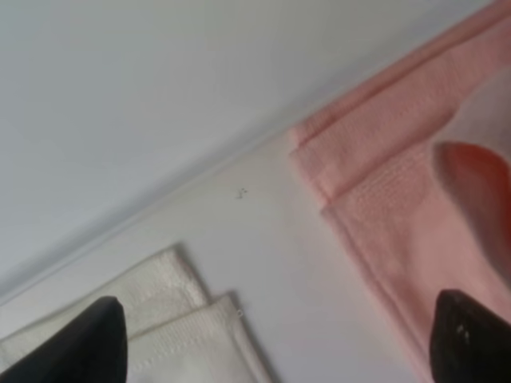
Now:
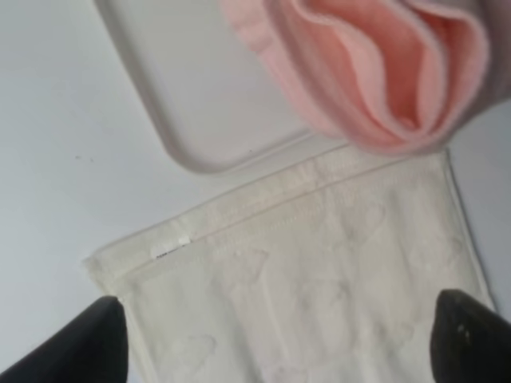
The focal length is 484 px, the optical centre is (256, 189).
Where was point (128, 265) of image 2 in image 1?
out of view
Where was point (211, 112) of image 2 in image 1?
out of view
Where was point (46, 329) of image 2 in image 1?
out of view
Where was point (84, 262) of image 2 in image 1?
out of view
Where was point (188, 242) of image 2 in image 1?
out of view
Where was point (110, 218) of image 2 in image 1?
out of view
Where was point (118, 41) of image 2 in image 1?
out of view
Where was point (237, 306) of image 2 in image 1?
out of view
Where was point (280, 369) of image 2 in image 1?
out of view
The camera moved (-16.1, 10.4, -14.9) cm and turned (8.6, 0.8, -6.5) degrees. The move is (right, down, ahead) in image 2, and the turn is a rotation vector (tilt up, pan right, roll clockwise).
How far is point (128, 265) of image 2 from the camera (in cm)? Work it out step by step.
In image 1: out of view, so can't triangulate
Depth by eye ≈ 33.8 cm
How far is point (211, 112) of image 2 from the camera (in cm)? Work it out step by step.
In image 1: out of view, so can't triangulate
Depth by eye ≈ 33.6 cm
